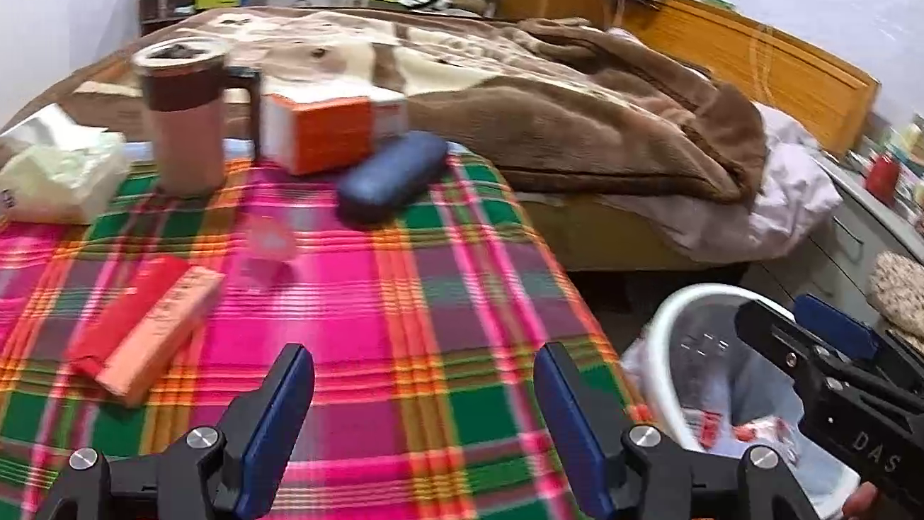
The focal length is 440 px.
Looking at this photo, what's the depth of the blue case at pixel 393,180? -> 0.379 m
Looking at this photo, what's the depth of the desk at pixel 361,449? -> 0.204 m
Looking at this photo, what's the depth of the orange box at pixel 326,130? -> 0.391 m
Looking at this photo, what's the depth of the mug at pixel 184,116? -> 0.313 m
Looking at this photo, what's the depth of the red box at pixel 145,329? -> 0.218 m
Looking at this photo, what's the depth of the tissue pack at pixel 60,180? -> 0.276 m
